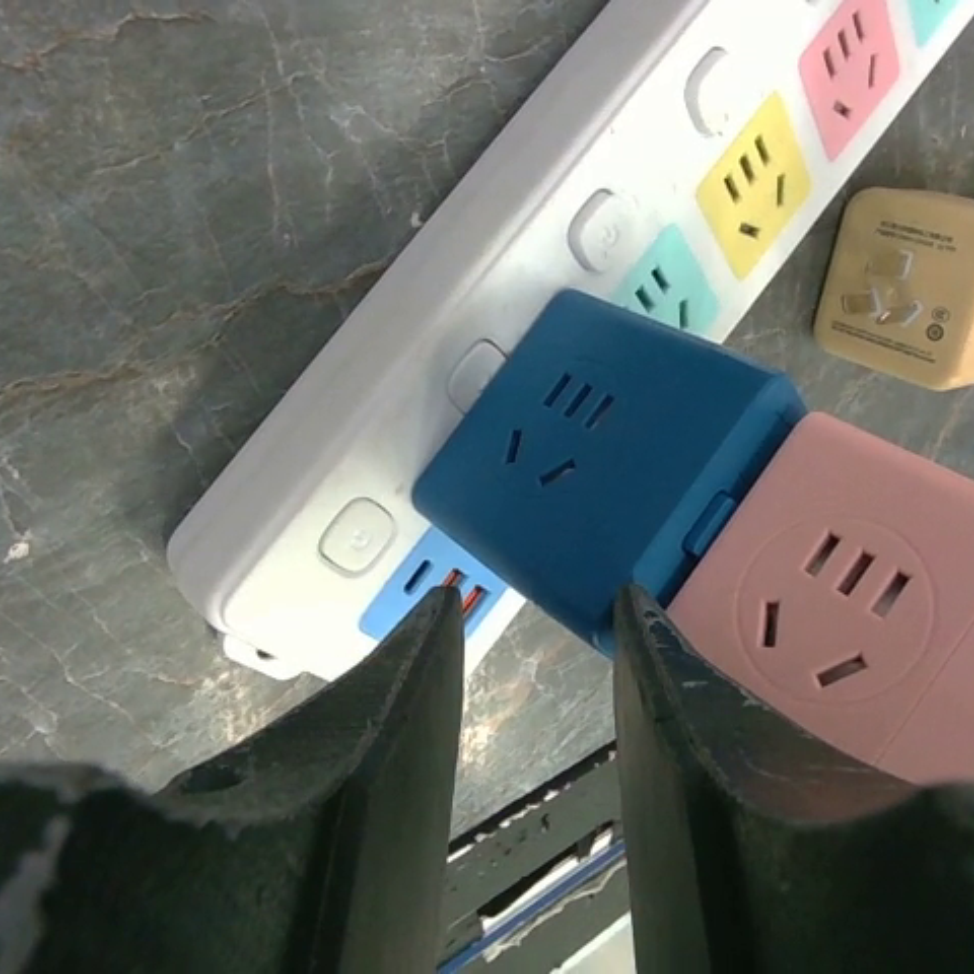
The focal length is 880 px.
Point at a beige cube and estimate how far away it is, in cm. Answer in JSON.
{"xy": [944, 268], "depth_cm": 27.4}
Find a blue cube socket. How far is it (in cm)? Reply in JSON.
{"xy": [609, 447], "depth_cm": 16.2}
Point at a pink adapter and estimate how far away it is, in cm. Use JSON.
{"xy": [914, 613], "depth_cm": 13.2}
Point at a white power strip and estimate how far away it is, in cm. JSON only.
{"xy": [628, 141], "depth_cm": 18.5}
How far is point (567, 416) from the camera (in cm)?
17.1
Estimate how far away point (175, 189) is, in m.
0.16
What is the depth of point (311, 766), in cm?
7.6
